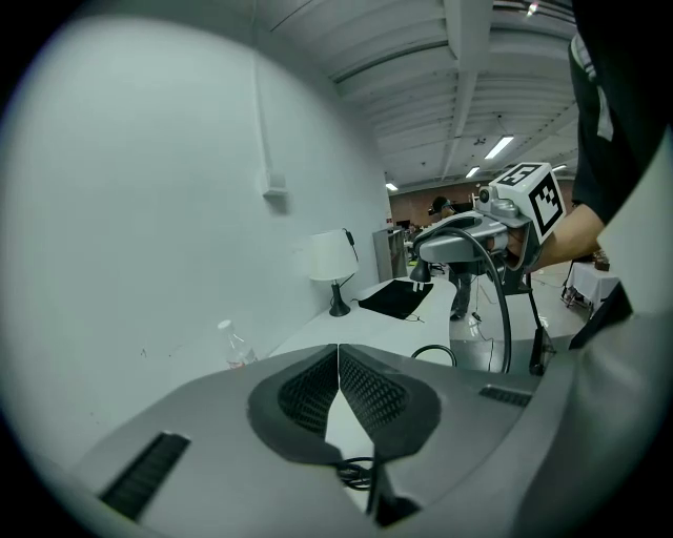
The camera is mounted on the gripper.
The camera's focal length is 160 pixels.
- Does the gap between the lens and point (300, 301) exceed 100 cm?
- nope
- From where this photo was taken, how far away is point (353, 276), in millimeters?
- 1033 mm
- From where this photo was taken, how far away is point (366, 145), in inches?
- 56.6 in
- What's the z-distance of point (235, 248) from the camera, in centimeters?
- 41.9 cm
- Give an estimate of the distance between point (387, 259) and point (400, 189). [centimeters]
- 445.3 cm
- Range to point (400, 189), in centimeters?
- 465.8 cm
